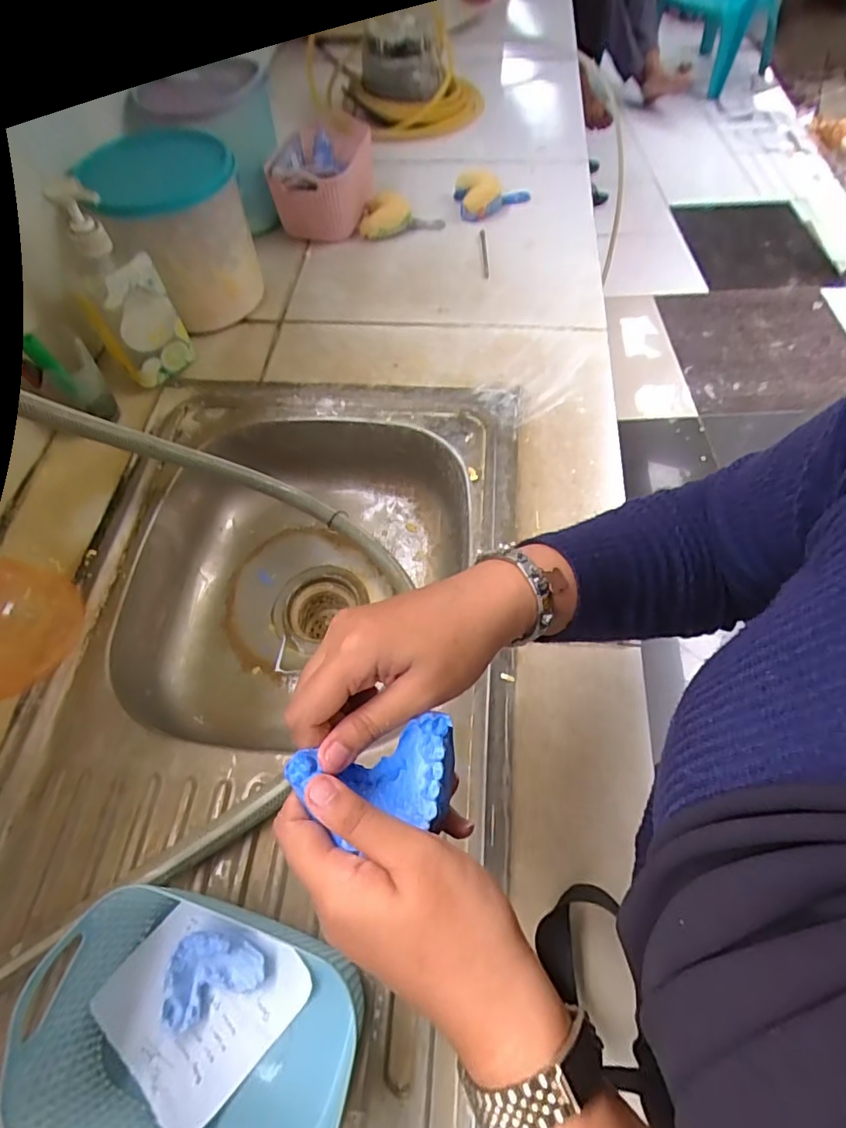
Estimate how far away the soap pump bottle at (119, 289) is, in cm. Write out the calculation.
Endpoints: (60, 178), (164, 385)
Actual span: about 24.2 cm
Span in the image = sqrt((164 - 60)^2 + (385 - 178)^2) = 232 px
Focal length: about 540 px
Depth = focal length * actual span / span in the image = 540 * 24.2 / 232 = 56.3 cm
